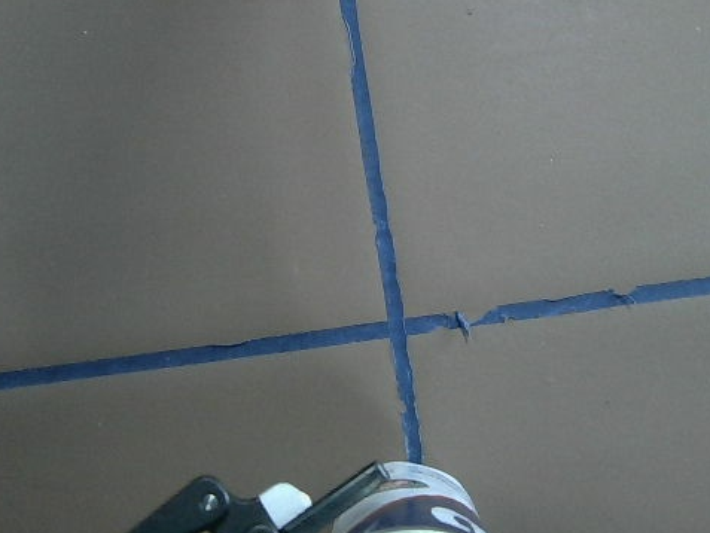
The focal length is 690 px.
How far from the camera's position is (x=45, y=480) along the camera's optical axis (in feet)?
1.314

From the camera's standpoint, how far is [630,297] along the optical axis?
392 mm

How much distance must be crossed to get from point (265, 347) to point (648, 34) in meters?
0.297

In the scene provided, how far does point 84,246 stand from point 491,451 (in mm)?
269

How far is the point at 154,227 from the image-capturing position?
418mm

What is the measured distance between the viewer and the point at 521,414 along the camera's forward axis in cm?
38.7

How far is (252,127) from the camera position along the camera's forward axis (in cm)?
42.3

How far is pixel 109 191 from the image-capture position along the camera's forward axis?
1.390 feet

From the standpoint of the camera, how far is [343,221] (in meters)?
0.411

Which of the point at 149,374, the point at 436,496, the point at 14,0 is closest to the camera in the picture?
the point at 436,496

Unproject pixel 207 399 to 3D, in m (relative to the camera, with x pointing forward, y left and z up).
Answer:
(0.401, 0.085, -0.077)

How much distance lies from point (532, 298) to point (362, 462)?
0.134 m

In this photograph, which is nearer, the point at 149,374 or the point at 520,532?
the point at 520,532

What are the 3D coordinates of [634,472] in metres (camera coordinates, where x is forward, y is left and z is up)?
(0.378, -0.154, -0.113)

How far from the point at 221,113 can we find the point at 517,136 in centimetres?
18.2

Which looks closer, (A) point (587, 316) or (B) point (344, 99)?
(A) point (587, 316)

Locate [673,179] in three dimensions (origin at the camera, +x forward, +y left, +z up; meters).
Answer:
(0.400, -0.186, 0.051)

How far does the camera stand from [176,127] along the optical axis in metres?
0.426

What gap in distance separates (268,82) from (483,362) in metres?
0.214

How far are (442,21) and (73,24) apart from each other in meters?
0.236

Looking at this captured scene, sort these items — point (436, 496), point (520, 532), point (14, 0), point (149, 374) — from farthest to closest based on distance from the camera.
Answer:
1. point (14, 0)
2. point (149, 374)
3. point (520, 532)
4. point (436, 496)

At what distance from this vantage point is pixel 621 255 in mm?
396
